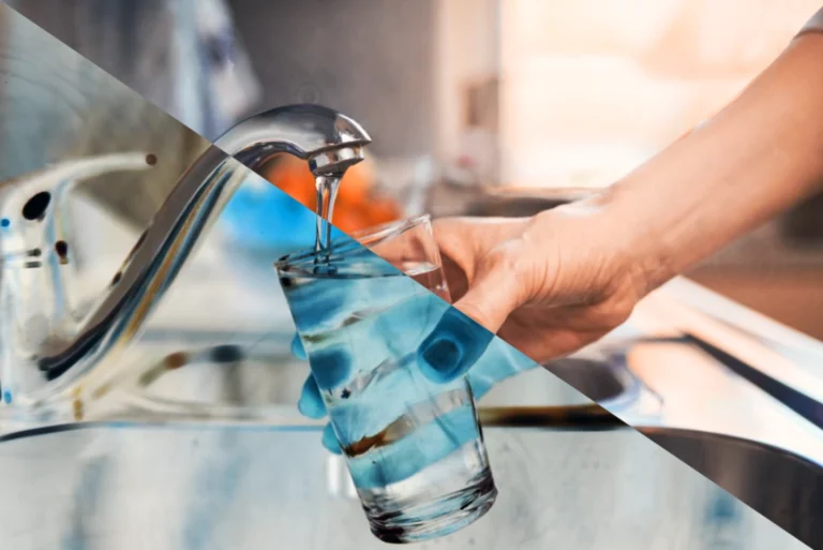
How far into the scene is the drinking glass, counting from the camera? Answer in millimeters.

Its depth is about 478 millimetres.

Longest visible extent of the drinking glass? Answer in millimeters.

It's about 141 millimetres long.

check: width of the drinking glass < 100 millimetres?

yes

